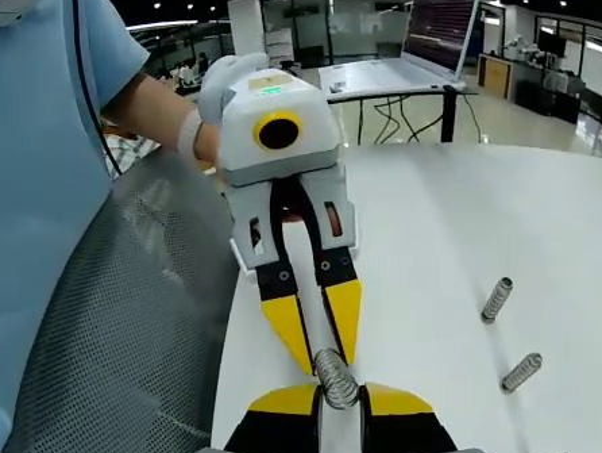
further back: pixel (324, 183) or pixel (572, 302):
pixel (572, 302)
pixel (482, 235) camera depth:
32.3 centimeters
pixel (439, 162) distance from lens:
48.9 centimeters
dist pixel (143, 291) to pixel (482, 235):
40.6 centimeters
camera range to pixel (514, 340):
20.5 centimeters
